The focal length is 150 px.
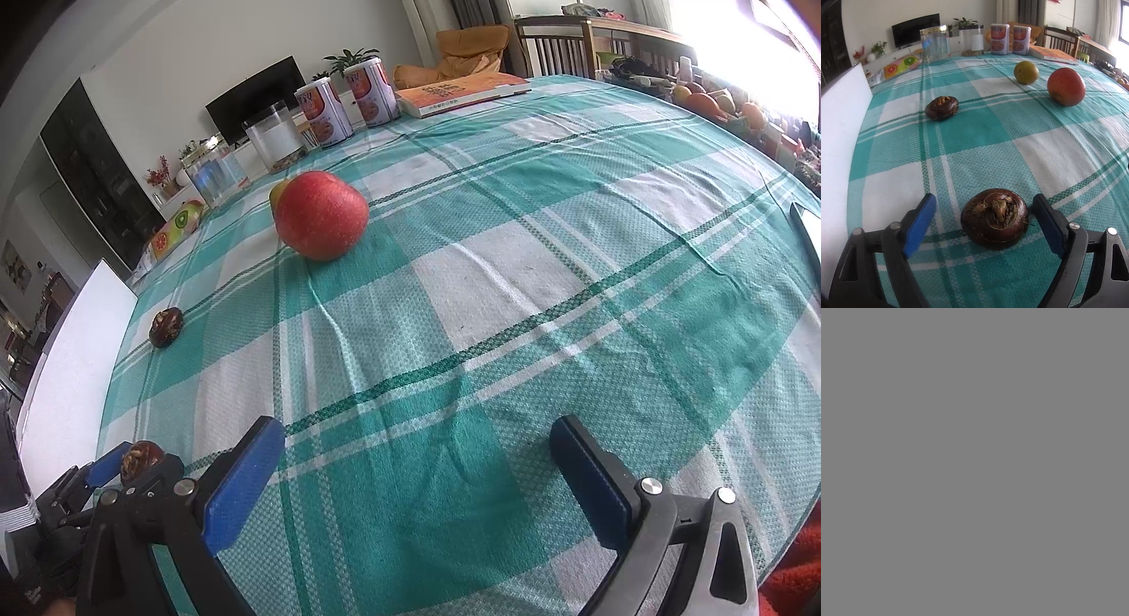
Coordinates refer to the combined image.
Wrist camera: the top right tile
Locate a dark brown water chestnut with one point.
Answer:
(995, 218)

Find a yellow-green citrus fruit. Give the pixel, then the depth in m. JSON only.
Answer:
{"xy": [1026, 72], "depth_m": 0.229}

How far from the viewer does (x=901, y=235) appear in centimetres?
6.3

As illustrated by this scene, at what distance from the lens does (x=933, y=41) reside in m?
0.34

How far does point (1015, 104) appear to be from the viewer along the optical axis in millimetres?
203

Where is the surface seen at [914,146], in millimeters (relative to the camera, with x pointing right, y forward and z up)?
(-71, 162, 9)

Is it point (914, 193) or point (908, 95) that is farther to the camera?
point (908, 95)

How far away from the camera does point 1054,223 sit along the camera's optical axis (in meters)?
0.07

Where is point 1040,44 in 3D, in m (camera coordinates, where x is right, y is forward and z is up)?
(1.039, 1.726, 1.832)

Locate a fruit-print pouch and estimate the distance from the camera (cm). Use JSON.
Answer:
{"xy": [901, 65], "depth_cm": 34.1}

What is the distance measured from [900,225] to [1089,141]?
22.0 cm

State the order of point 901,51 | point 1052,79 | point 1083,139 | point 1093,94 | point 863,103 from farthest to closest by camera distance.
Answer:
point 901,51
point 1093,94
point 863,103
point 1052,79
point 1083,139

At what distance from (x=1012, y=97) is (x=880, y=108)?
0.25 meters

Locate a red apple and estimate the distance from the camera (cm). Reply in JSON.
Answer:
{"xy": [1066, 86], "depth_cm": 17.0}

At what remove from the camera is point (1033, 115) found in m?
0.19

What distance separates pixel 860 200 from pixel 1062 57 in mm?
687

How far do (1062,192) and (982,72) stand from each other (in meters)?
0.29

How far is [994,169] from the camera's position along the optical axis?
136mm

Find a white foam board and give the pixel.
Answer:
[821,152]

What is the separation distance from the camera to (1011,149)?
151 millimetres

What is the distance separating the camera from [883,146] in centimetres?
16.7

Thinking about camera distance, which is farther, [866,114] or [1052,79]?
[866,114]

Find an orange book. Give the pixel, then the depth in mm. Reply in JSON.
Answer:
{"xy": [1053, 54], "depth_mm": 405}
